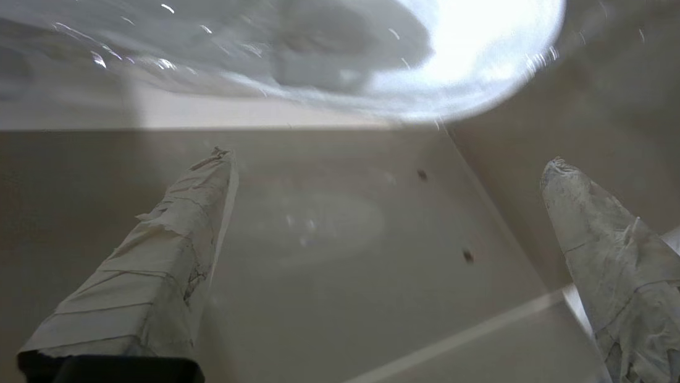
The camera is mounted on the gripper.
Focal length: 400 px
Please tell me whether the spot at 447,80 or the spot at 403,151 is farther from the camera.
spot at 403,151
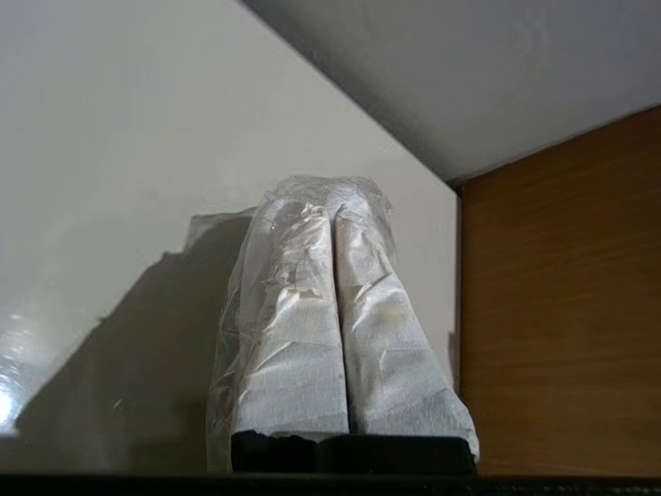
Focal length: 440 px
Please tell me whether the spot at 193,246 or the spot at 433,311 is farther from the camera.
spot at 433,311
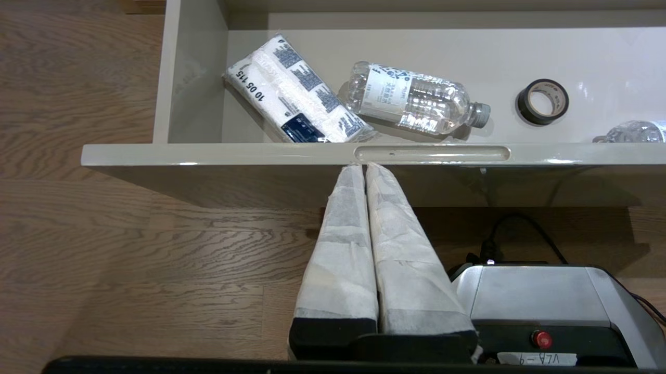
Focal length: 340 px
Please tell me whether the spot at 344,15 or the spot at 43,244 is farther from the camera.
spot at 43,244
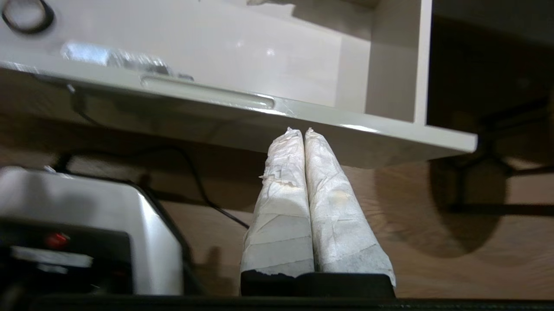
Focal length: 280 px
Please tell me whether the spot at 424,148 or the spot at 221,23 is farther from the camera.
spot at 221,23
